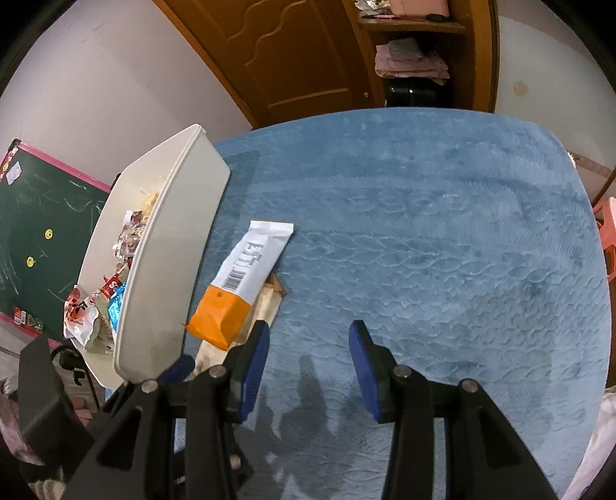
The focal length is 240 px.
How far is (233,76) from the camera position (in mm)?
1020

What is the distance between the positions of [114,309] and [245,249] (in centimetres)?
15.8

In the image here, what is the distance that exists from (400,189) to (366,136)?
86 millimetres

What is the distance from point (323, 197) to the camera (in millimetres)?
217

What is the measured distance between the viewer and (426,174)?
0.186 meters

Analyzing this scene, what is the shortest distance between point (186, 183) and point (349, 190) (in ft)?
0.555

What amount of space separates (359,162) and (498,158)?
15.1cm

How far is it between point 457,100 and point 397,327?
84.0 cm

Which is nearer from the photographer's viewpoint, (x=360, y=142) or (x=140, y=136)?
(x=360, y=142)

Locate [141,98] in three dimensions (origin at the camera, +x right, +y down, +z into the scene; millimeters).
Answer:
(-751, -748, 646)

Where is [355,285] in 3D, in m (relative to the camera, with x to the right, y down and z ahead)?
(0.036, 0.016, 0.176)

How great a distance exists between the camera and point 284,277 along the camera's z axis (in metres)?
0.201

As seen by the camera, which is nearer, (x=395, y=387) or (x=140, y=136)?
(x=395, y=387)

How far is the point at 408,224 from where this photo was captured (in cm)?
17.7

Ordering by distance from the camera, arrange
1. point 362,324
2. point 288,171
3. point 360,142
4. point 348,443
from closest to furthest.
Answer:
point 362,324
point 348,443
point 360,142
point 288,171

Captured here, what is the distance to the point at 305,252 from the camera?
20.3cm

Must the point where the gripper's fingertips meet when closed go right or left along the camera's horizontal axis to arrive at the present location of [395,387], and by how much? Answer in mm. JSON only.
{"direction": "right", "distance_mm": 30}

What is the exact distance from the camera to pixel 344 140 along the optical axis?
0.778 feet

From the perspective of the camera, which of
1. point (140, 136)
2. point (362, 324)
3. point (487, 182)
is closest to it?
point (362, 324)

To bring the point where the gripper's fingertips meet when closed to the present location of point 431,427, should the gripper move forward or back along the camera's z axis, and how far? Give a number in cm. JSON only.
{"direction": "back", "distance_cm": 8.1}

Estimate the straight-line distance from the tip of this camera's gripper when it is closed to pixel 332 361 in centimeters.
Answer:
5.0

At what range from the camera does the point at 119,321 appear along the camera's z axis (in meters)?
0.147

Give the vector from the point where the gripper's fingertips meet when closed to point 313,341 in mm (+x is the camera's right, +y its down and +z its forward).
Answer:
(3, 22, 43)

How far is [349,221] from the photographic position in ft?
0.650

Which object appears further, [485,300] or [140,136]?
[140,136]

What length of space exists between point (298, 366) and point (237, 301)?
0.068 metres

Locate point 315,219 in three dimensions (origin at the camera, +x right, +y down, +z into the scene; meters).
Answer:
(0.007, -0.042, 0.212)
